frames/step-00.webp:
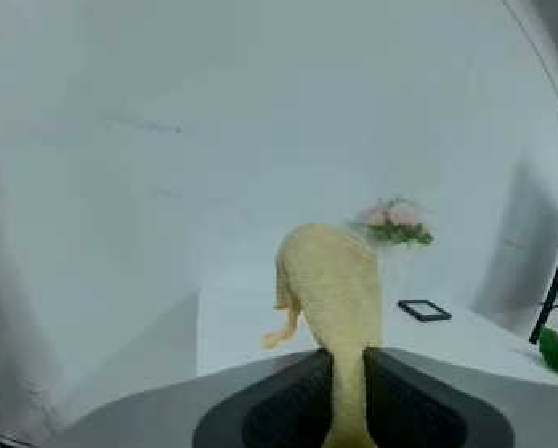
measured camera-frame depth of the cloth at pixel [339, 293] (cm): 10.7
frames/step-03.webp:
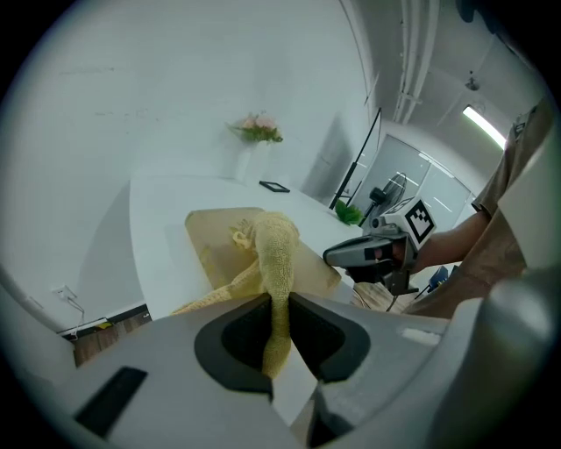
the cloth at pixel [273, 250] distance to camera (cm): 11.1
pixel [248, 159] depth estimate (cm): 58.7
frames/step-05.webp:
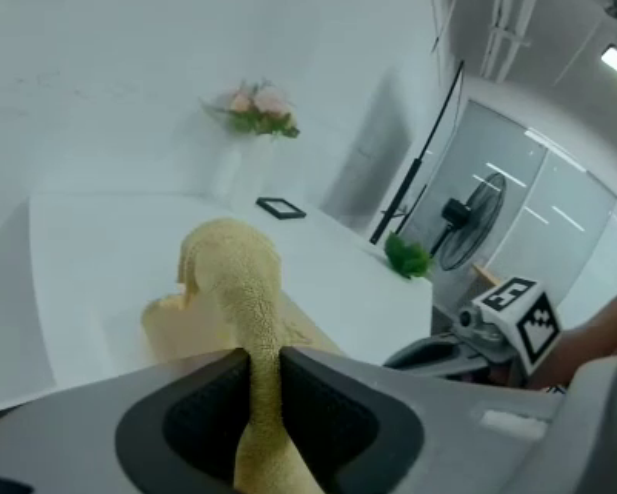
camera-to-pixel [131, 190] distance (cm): 38.4
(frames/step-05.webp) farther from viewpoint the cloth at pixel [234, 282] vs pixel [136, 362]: pixel [136, 362]
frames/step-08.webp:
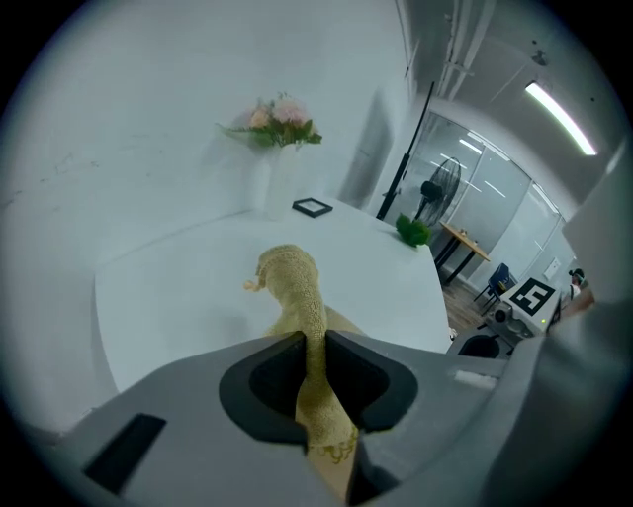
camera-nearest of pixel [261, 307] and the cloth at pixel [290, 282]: cloth at pixel [290, 282]
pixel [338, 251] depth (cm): 38.0
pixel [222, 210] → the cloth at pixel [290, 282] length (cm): 35.5
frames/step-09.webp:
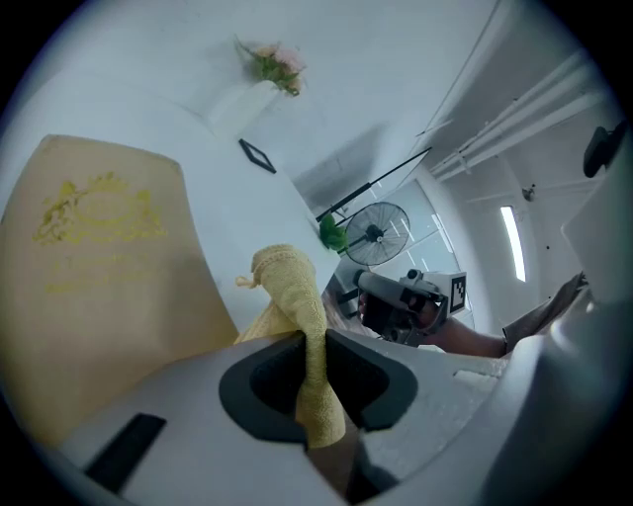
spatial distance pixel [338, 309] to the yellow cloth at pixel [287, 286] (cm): 269.1
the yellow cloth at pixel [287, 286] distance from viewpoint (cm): 11.2
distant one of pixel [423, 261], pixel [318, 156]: pixel [423, 261]
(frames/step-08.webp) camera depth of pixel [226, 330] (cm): 16.4
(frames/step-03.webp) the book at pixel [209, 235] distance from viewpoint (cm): 17.3
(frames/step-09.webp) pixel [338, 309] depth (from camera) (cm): 259.1
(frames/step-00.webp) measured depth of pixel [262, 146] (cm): 51.7
